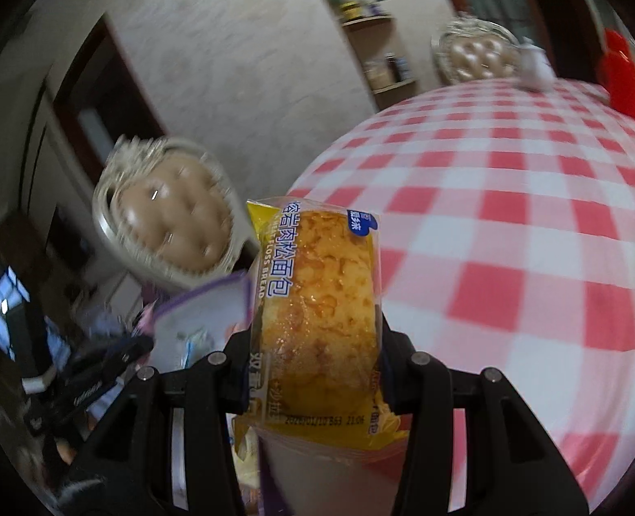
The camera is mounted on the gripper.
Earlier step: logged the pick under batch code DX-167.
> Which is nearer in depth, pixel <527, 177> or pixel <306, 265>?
pixel <306, 265>
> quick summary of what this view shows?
A black gripper holds a packaged bread loaf in a yellow and clear wrapper beside a table with a red and white checked cloth, with ornate tufted chairs around it.
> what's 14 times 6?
14 times 6 is 84.
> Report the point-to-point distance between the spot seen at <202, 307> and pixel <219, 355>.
around 12.2 in
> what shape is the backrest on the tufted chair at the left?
It's a rounded oval with an ornate carved frame.
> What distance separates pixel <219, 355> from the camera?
around 3.2 in
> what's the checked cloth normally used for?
It's used to cover and protect a table.
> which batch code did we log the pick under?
Batch code DX-167.
